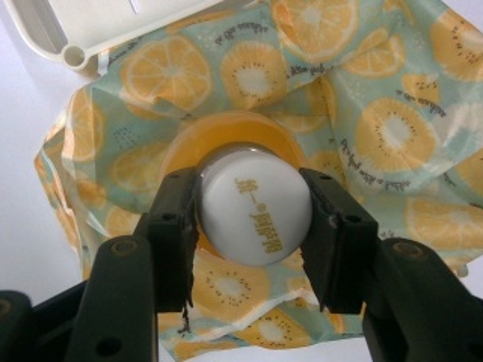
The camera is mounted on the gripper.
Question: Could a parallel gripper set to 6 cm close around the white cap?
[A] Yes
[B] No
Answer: A

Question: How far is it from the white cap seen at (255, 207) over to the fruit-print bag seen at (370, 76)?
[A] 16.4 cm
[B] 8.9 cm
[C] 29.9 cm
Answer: A

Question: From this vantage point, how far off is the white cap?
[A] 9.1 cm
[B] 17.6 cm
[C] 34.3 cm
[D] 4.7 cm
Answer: A

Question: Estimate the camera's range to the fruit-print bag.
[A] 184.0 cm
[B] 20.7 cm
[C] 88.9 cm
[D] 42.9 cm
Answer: B

